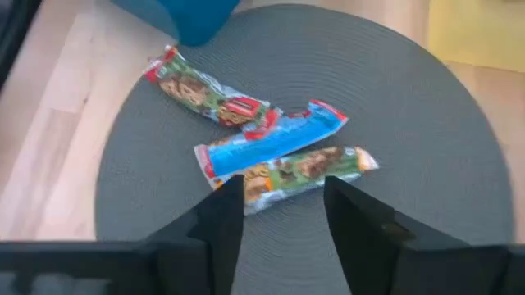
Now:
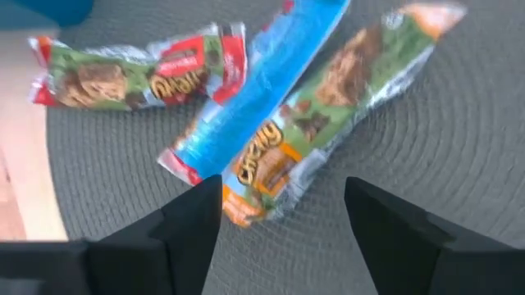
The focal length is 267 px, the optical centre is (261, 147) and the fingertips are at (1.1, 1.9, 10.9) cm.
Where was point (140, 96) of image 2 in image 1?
[208, 110]
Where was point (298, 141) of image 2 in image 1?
[275, 180]
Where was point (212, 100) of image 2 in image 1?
[243, 134]
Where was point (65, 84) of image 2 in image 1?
[170, 77]
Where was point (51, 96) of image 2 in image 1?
[155, 77]
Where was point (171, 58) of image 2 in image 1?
[237, 102]
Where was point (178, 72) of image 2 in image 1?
[236, 111]
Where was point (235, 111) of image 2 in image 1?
[253, 147]
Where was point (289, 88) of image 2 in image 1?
[286, 153]
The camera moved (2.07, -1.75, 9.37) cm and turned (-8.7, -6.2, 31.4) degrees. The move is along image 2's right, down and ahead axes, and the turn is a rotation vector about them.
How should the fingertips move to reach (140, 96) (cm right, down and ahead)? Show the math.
In image 1: (208, 110)
Lens distortion: small
Corrected for the turn = (208, 110) rotated by (8.7, 6.2, -31.4) degrees = (213, 97)
Shift in x = 213 − 140 = 73 px
Pixels from centre = 213 − 261 = -48 px
Depth = (focal length × move right − pixels from centre × move ahead) ÷ shift = (267 × 2.07 − (-48) × 9.37) ÷ 73 = (552.69 − (-449.76)) ÷ 73 = 1002.45 ÷ 73 = 13.7 cm
Right of the camera = (x − centre x) × depth ÷ focal length = (140 − 261) × 13.7 ÷ 267 = -6.2 cm
Down from the camera = (y − centre y) × depth ÷ focal length = (96 − 147) × 13.7 ÷ 267 = -2.6 cm
Offset = (right, down, depth) − fingertips = (-6.2, -2.6, 13.7) − (1.1, 1.9, 10.9) = (-7.3, -4.5, 2.8) cm
Between the fingers? no
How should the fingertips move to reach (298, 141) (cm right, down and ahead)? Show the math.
In image 1: (275, 180)
Lens distortion: small
Corrected for the turn = (275, 180) rotated by (8.7, 6.2, -31.4) degrees = (307, 121)
Shift in y = 121 − 141 = -20 px
Pixels from centre = 121 − 147 = -26 px
Depth = (focal length × move down − pixels from centre × move ahead) ÷ shift = (267 × (-1.75) − (-26) × 9.37) ÷ (-20) = (-467.25 − (-243.62)) ÷ (-20) = -223.63 ÷ (-20) = 11.2 cm
Right of the camera = (x − centre x) × depth ÷ focal length = (298 − 261) × 11.2 ÷ 267 = 1.6 cm
Down from the camera = (y − centre y) × depth ÷ focal length = (141 − 147) × 11.2 ÷ 267 = -0.3 cm
Offset = (right, down, depth) − fingertips = (1.6, -0.3, 11.2) − (1.1, 1.9, 10.9) = (0.5, -2.2, 0.3) cm
Between the fingers? no
